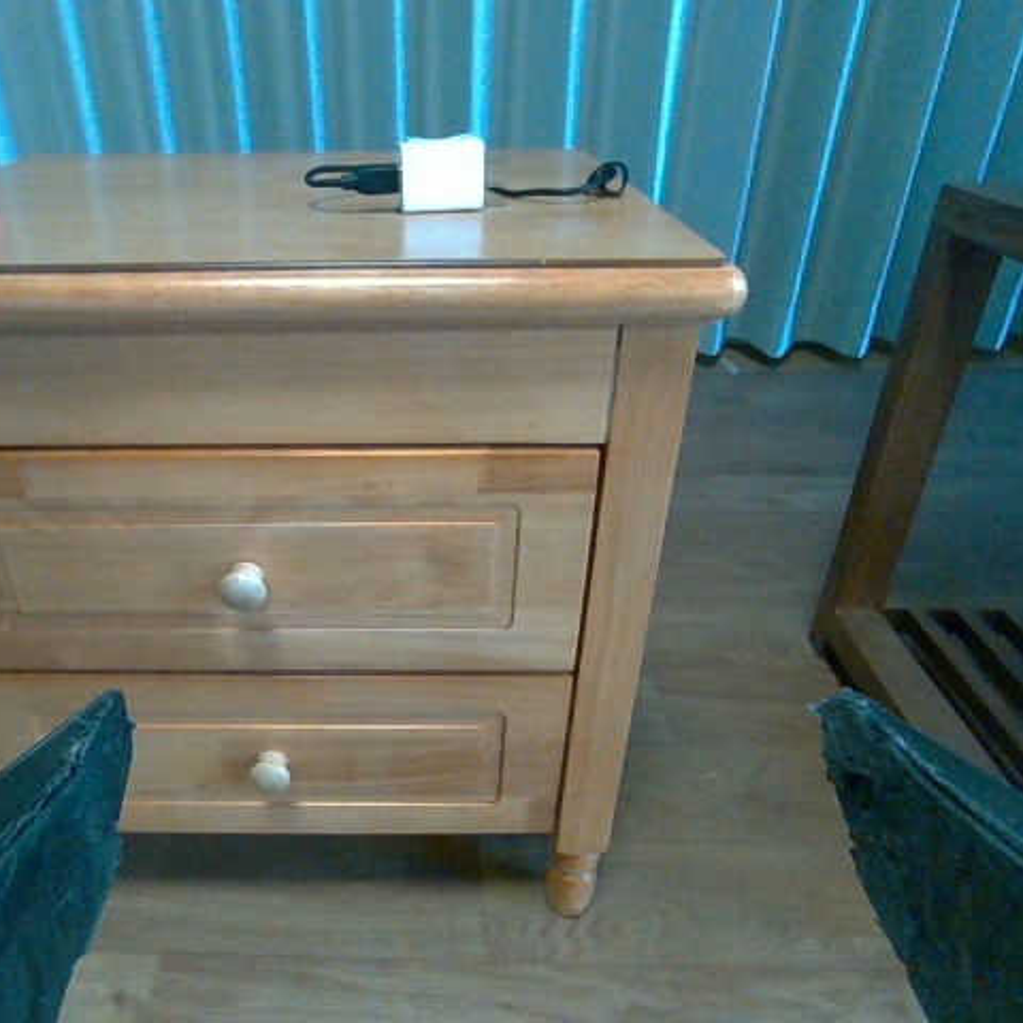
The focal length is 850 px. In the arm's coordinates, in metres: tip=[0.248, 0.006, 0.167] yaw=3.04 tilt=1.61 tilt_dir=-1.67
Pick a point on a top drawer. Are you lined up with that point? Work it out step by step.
Top drawer: at (244, 561)
Spot straight below the gripper: below the image
Offset right in the image ≈ -0.095 m
Offset up in the image ≈ 0.315 m
Image right, in the arm's axes = (cos(yaw), sin(yaw)) = (cos(3.04), sin(3.04)) = (-0.995, 0.101)
Image up, in the arm's axes = (-sin(yaw), cos(yaw)) = (-0.101, -0.995)
Move = offset right × image right + offset up × image up = -0.095 × (-0.995, 0.101) + 0.315 × (-0.101, -0.995) = (0.063, -0.323) m
Target = tip + move = (0.248, 0.006) + (0.063, -0.323) = (0.311, -0.317) m
Length of the move = √(0.063² + (-0.323)²) = 0.329 m
Lined up (within 0.02 m)? 0.329 ≥ 0.02, so no
